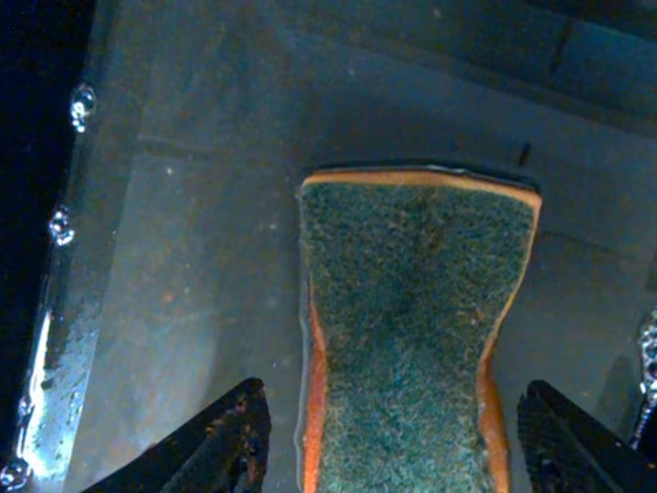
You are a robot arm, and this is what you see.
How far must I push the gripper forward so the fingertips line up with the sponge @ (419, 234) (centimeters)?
1.5 cm
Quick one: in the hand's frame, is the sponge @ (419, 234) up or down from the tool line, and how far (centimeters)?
3.3 cm up
